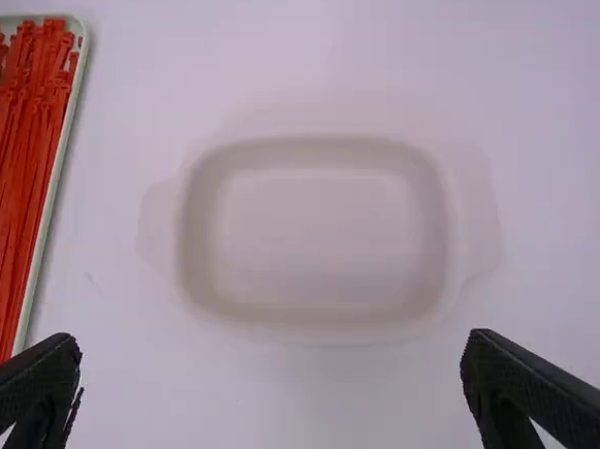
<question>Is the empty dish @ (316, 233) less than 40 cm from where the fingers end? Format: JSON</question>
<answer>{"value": true}</answer>
